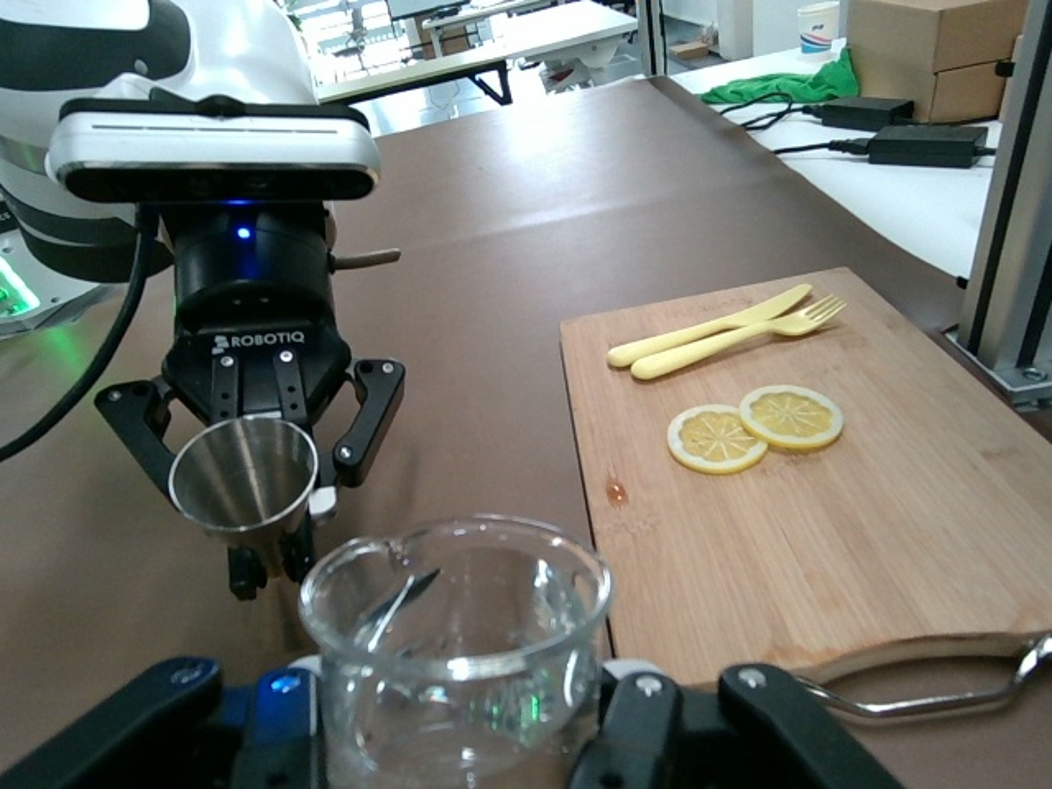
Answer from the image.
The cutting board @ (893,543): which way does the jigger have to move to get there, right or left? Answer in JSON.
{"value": "right"}
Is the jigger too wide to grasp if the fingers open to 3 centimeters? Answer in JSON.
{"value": true}
